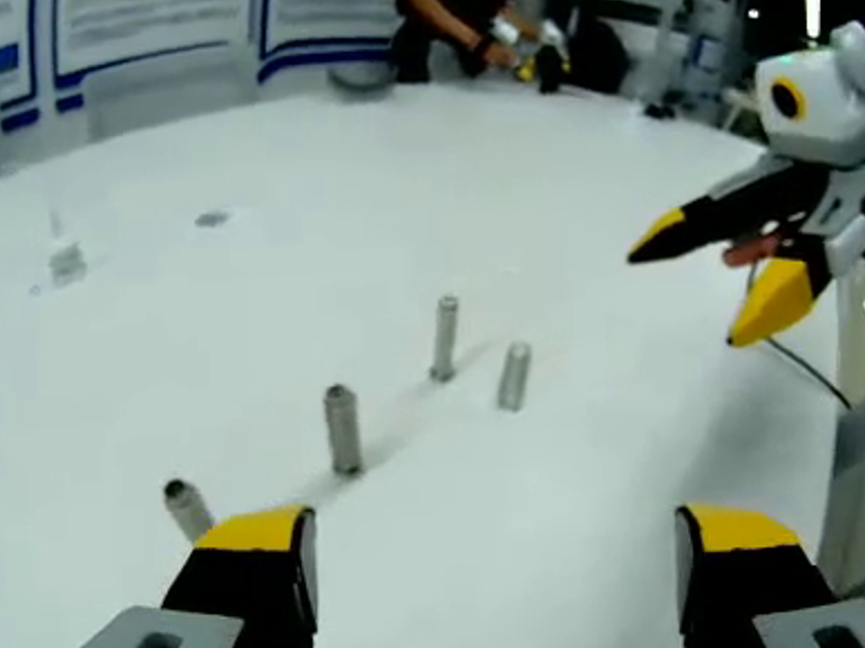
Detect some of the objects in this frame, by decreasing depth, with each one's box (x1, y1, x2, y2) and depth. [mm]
- gray mesh chair: [83, 45, 259, 141], 713 mm
- metal cylinder: [429, 295, 458, 382], 293 mm
- metal cylinder: [498, 342, 532, 411], 287 mm
- metal cylinder: [324, 384, 362, 476], 200 mm
- metal cylinder: [163, 478, 215, 543], 139 mm

